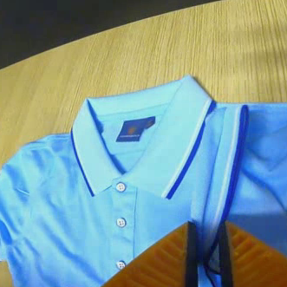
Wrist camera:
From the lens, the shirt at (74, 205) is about 277 mm away.
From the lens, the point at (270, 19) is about 248 mm away.
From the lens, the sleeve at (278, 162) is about 190 mm away.
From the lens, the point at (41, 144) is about 332 mm away.
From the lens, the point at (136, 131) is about 276 mm away.
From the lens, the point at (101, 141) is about 290 mm away.
